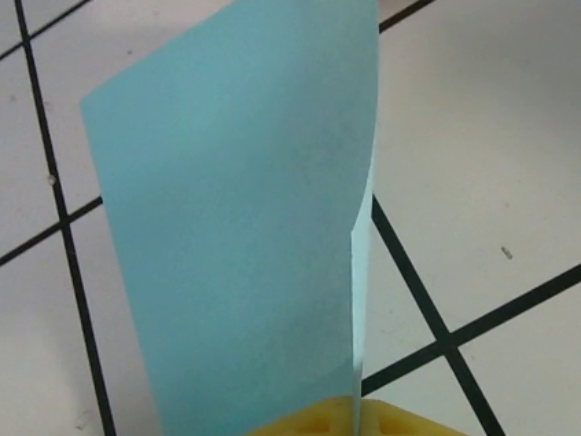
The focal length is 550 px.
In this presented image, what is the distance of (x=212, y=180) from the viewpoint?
0.178 m

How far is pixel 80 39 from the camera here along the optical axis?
237mm

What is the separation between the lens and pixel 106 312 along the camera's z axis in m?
0.180

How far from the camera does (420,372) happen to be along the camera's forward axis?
0.134 meters

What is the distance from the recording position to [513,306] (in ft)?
0.429

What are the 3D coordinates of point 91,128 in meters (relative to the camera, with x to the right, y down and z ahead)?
(-0.075, -0.034, 0.214)

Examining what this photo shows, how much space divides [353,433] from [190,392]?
0.092 metres

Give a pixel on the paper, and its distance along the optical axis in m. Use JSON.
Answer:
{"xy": [242, 213], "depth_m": 0.166}

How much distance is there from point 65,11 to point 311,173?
15.8 cm

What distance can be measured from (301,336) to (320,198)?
3.9cm

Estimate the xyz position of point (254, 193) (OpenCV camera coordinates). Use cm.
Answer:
(-1.0, -0.7, 16.6)

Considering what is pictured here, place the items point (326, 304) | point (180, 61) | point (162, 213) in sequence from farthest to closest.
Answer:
1. point (180, 61)
2. point (162, 213)
3. point (326, 304)

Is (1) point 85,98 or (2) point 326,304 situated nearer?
(2) point 326,304

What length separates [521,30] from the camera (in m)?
0.157

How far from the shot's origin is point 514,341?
128 millimetres

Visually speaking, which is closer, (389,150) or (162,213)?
(389,150)

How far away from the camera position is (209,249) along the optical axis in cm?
17.0

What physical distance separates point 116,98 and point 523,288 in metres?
0.163
